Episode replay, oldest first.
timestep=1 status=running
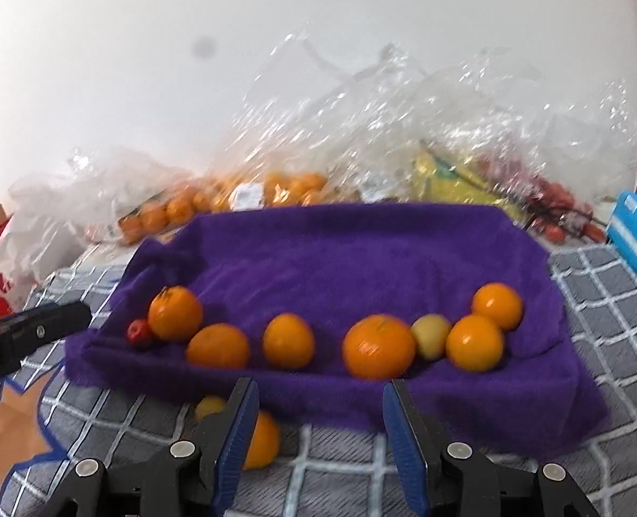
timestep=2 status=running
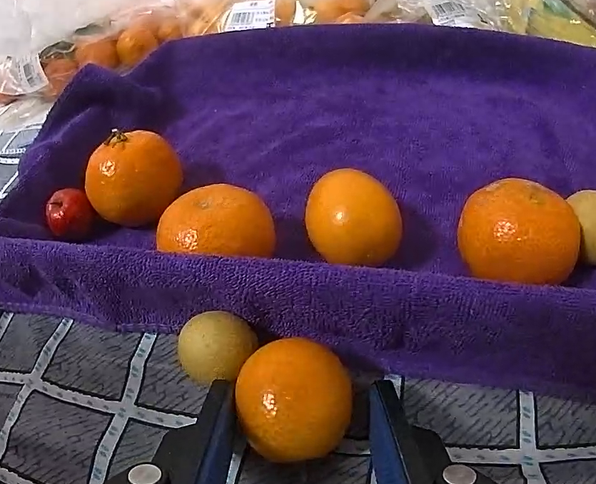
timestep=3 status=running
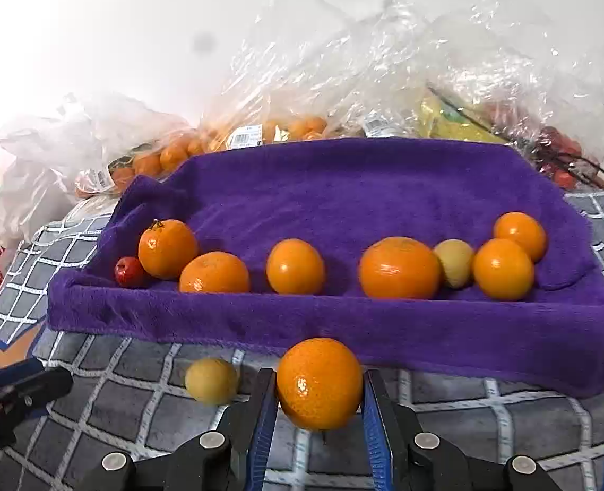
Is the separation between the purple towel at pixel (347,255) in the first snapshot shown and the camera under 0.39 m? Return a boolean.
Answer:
true
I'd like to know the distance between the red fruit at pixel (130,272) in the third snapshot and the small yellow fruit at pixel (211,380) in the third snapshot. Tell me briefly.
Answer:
About 0.117 m.
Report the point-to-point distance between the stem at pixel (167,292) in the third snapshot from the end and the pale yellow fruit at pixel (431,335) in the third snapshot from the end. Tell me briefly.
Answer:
Looks like 0.192 m.
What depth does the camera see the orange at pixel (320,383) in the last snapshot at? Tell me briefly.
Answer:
About 0.097 m from the camera.
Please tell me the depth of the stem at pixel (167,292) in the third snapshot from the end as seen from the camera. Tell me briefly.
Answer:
0.236 m from the camera.
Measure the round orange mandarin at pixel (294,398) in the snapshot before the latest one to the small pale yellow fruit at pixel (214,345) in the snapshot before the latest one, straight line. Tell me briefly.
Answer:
0.030 m or so.
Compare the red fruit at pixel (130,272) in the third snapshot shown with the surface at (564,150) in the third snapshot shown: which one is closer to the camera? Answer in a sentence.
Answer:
Pretty sure it's the red fruit at pixel (130,272) in the third snapshot shown.
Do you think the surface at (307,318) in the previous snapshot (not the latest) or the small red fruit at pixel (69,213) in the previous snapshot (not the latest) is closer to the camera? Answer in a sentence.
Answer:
The surface at (307,318) in the previous snapshot (not the latest) is closest.
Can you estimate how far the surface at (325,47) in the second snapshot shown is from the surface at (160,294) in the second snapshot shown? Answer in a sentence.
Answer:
I get 0.199 m.
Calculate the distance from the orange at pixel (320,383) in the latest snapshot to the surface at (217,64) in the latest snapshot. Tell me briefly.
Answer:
Roughly 0.463 m in a straight line.
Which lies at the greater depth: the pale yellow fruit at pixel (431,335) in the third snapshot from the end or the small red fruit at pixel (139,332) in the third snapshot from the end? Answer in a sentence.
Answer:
I think the small red fruit.
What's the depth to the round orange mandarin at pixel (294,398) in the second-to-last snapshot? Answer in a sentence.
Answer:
I'd estimate 0.100 m.
